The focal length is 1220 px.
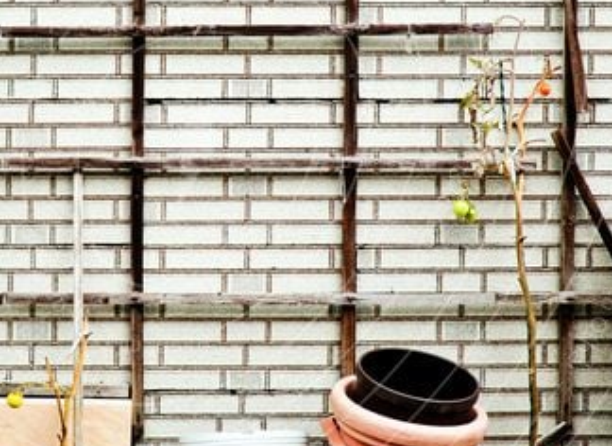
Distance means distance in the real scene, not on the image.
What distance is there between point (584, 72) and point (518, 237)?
0.75m

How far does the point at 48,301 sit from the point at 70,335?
6.1 inches

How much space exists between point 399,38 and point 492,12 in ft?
1.20

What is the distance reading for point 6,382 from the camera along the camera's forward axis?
4.56 m

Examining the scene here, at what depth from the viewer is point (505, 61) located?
469 cm

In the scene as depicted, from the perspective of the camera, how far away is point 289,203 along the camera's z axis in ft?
15.3

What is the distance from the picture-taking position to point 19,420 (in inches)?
173

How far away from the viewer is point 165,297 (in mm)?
4581

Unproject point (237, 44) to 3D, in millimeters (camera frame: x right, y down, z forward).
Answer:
(-262, -675, 4607)

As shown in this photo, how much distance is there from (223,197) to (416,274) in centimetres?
79

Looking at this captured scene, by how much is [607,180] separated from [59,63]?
2.12 m

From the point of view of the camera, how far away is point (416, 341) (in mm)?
4715

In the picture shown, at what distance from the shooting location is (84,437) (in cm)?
439

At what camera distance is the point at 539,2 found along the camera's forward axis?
4704mm

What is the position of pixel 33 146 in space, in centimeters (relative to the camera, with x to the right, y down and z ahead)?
(-103, -29, 455)

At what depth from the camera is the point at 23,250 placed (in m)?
4.56

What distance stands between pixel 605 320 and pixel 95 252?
1959 mm

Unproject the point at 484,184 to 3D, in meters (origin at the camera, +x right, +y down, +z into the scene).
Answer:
(0.67, -0.15, 4.69)
